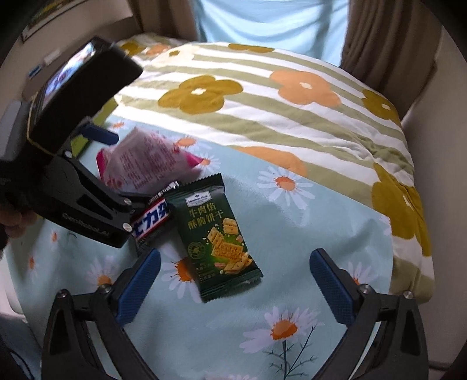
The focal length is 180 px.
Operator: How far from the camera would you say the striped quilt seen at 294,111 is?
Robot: ~496 mm
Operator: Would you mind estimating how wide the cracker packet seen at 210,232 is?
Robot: ~46 mm
